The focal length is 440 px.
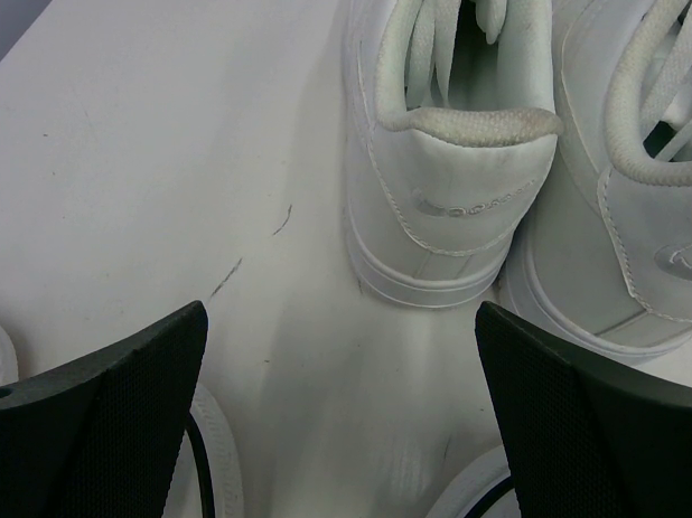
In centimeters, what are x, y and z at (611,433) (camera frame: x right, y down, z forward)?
(4.6, 3.0, 7.4)

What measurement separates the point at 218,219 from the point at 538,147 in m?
0.165

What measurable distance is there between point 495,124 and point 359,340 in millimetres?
118

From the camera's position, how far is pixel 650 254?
120mm

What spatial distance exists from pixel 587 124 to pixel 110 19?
0.315 meters

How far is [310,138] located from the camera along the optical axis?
0.254 meters

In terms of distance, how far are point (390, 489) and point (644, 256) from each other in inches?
4.88

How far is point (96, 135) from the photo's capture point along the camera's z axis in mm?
256

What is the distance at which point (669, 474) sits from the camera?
0.062m

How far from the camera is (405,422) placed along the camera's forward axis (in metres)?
0.183

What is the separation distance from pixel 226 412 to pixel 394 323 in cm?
8.3

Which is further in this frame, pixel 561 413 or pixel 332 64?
pixel 332 64

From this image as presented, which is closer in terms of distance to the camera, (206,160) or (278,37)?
(206,160)

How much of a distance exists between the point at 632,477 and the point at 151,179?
0.244 metres

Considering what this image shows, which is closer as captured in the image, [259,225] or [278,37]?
[259,225]

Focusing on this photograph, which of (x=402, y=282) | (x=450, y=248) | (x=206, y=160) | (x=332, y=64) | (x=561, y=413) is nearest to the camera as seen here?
(x=561, y=413)

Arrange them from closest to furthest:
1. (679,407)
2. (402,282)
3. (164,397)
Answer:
(679,407)
(164,397)
(402,282)

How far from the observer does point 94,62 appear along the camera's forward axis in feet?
0.933

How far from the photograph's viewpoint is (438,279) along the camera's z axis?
0.557 feet

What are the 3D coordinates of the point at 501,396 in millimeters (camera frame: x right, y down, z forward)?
(46, 41, 128)

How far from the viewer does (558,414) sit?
0.093 m

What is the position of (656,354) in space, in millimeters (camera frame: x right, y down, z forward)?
(123, 38, 170)

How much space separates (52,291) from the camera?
213 mm
